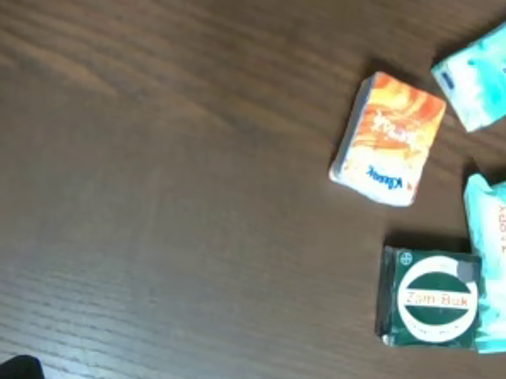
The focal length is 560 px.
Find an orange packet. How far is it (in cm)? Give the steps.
Pixel: (396, 116)
Edges: (367, 195), (408, 85)
Span in pixels = √((408 − 367)² + (195 − 85)²) = 117 px
Actual span ≈ 7.5 cm
Depth = focal length × actual span ÷ span in pixels = 560 × 7.5 ÷ 117 = 35.9 cm
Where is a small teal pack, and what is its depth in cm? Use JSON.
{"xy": [501, 70], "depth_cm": 36.8}
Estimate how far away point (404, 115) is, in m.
0.353
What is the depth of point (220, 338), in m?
0.352
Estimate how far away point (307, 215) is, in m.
0.366
